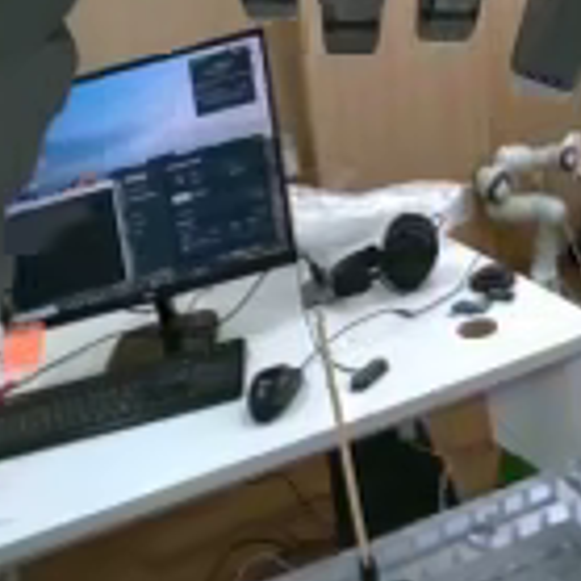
Operator: Estimate depth: pixel (382, 303).
A) 159 centimeters
B) 103 centimeters
Robot: B) 103 centimeters
Operator: please estimate depth for pixel (286, 307)
A) 226 centimeters
B) 113 centimeters
Robot: B) 113 centimeters
Operator: Does pixel (440, 56) or pixel (558, 357) sit farther from the camera?
A) pixel (440, 56)
B) pixel (558, 357)
Robot: A) pixel (440, 56)
Operator: Kindly provide the distance between pixel (39, 390) and pixel (269, 248).
A) 21 centimeters
B) 44 centimeters
Robot: B) 44 centimeters
